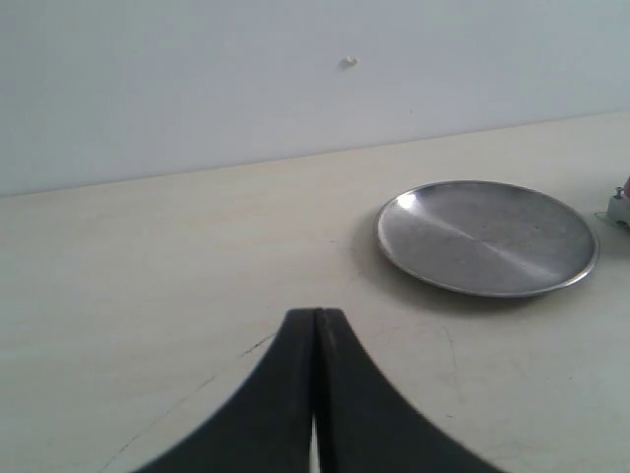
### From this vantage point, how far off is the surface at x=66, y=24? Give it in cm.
Maybe 56.3cm.

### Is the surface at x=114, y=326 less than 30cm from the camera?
no

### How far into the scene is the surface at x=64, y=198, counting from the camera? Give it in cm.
Depth: 64.2cm.

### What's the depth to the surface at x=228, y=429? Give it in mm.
About 68mm.

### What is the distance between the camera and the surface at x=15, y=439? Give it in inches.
Estimated at 12.8in.

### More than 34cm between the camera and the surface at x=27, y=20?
yes

